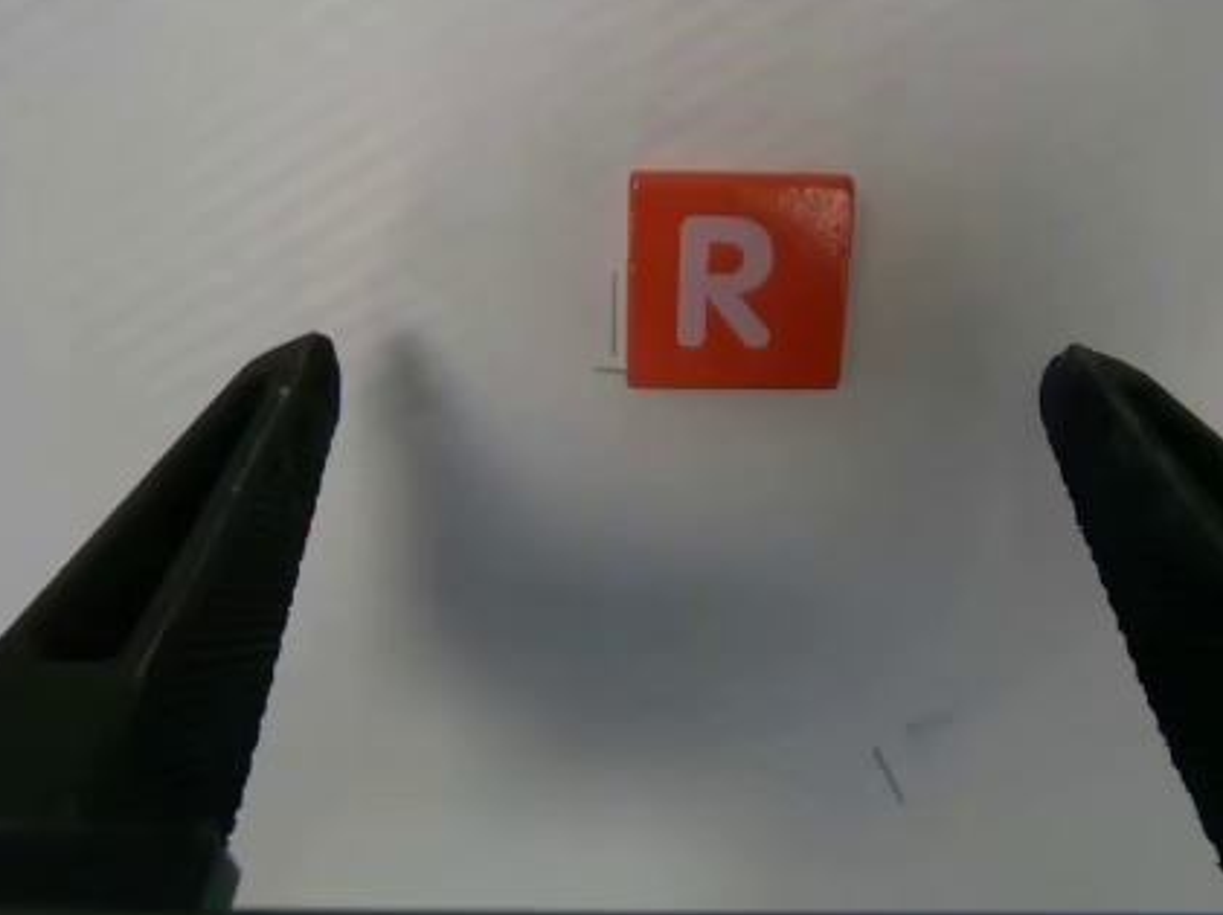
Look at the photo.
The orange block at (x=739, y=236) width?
3.0 cm.
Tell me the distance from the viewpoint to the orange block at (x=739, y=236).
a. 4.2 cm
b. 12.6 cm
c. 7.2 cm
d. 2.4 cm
b
